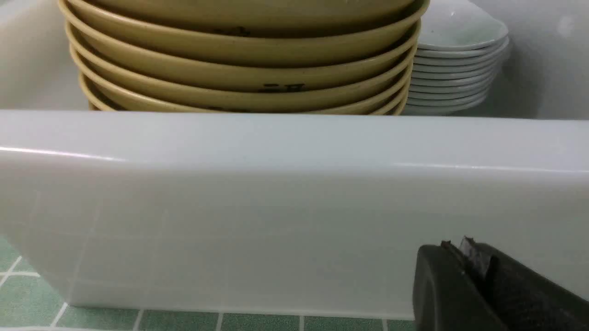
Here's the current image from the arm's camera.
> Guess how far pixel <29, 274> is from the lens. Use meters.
about 0.258 meters
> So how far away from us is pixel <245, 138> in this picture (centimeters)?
about 13.7 centimeters
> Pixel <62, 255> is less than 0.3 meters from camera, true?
yes
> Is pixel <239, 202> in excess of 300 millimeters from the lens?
no
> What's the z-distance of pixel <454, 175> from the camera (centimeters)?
about 12.7 centimeters
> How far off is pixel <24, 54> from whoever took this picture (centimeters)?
about 23.7 centimeters
